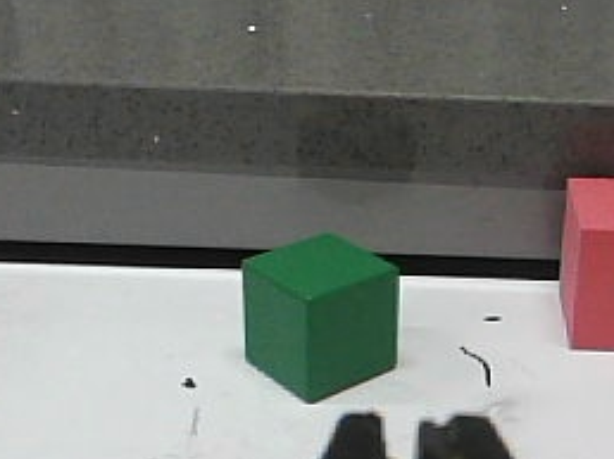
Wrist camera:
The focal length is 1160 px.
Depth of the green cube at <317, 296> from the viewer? 46.5cm.
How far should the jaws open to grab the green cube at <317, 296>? 6.3cm.
